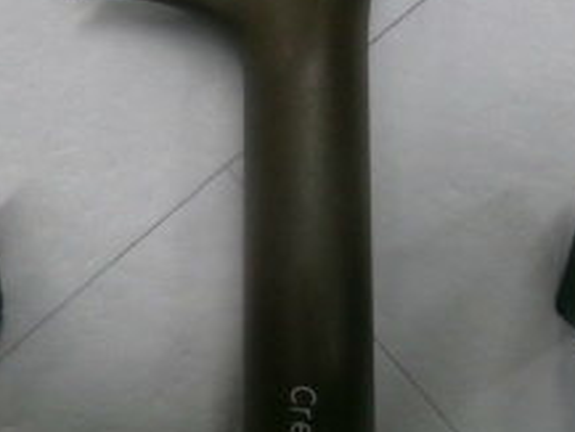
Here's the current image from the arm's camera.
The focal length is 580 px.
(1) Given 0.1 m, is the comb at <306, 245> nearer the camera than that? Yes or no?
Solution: yes
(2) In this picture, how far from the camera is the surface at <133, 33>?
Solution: About 0.097 m.
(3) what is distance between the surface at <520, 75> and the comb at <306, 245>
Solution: About 0.050 m apart.
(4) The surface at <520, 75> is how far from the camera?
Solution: Approximately 0.102 m.
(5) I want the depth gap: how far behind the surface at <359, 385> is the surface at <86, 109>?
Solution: The gap is 0.021 m.
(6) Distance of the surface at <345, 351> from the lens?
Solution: It's 0.077 m away.
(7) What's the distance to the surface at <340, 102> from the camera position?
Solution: About 0.086 m.
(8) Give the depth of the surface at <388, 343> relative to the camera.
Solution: It's about 0.095 m away.
